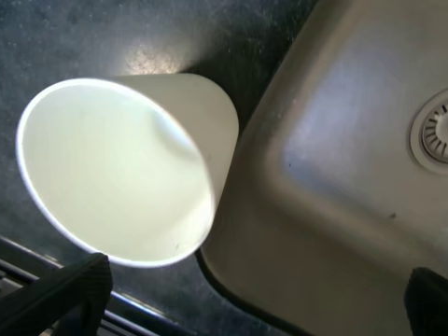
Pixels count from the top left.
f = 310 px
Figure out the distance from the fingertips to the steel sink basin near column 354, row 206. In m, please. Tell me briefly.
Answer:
Around 0.12 m, I'd say.
